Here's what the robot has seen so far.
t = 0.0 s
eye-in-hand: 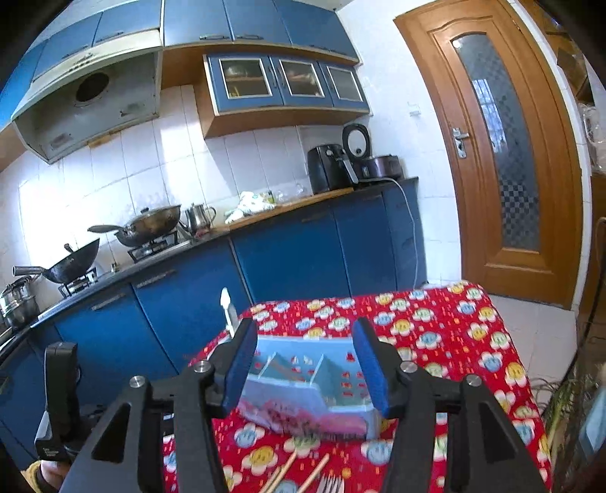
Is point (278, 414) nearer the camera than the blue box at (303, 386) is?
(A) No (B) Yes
A

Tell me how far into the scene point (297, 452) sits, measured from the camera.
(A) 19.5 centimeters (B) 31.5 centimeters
A

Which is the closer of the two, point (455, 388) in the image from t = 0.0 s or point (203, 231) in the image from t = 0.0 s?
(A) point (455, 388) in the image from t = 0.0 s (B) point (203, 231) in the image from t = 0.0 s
A

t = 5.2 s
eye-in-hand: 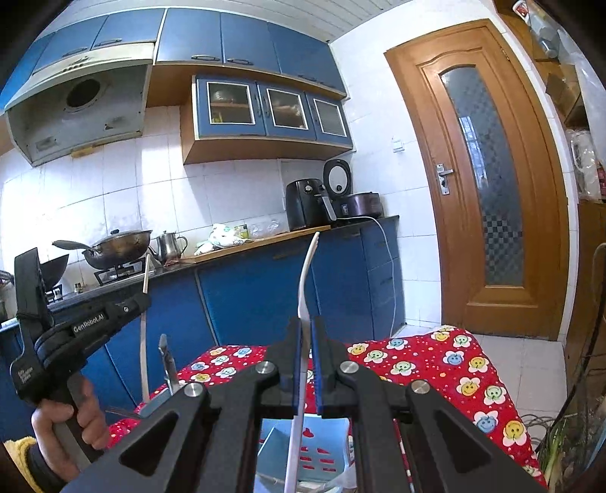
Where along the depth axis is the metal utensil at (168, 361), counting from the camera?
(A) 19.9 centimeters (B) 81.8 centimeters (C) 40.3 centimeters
A

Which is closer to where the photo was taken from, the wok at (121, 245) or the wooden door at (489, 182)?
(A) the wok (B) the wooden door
A

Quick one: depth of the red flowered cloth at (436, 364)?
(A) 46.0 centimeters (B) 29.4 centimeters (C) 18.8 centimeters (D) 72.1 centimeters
B

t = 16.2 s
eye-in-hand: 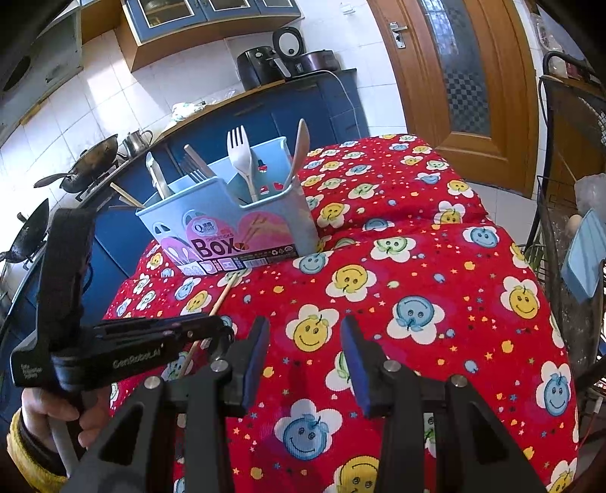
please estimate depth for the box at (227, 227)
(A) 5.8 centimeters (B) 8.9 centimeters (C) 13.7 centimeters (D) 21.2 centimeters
D

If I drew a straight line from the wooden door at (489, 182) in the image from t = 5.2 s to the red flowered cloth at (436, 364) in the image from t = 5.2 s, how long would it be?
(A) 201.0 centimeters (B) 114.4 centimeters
B

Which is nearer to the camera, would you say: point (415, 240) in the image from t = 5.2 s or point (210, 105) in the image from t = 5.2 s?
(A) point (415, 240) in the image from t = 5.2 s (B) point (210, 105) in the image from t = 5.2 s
B

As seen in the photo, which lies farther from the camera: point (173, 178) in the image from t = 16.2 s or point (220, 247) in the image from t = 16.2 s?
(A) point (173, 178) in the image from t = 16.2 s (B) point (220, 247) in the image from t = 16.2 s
A

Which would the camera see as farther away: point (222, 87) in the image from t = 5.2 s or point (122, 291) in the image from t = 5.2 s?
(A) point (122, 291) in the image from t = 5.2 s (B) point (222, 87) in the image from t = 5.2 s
B

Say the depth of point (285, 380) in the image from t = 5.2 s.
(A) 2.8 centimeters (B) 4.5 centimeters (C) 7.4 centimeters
C

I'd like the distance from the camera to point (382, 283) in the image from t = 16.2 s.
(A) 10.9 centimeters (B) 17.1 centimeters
B

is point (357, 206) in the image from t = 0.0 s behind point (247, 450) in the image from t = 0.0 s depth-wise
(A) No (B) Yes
B

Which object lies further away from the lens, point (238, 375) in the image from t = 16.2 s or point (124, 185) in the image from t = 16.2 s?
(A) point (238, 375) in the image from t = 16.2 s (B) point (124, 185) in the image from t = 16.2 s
B

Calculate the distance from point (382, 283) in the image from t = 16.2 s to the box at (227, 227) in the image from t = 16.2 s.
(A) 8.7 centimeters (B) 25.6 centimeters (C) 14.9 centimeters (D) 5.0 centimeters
C

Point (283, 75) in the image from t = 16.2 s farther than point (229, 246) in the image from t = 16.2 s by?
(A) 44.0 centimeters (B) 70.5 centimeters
B

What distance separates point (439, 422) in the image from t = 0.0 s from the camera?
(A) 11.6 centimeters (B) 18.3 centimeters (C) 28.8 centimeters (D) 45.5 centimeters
B

